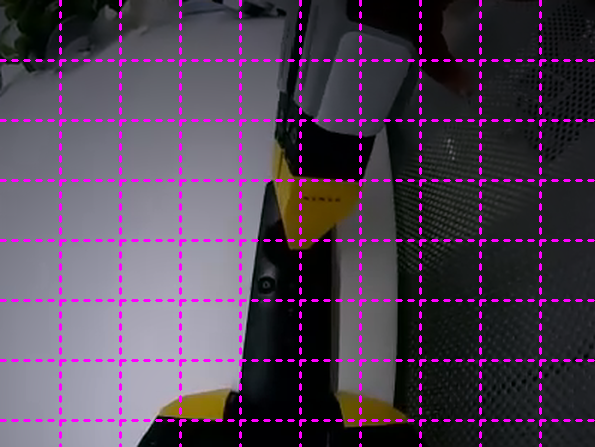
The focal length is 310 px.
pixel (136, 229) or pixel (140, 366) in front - pixel (140, 366)
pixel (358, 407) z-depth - 8.6 centimeters
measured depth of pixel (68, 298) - 13.6 centimeters
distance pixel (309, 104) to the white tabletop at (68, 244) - 17.8 centimeters
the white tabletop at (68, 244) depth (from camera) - 15.7 centimeters
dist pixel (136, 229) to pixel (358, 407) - 15.3 centimeters
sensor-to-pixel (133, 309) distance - 13.6 centimeters
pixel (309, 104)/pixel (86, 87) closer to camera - pixel (309, 104)
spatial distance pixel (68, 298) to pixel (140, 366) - 6.6 centimeters
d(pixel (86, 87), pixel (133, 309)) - 32.8 centimeters
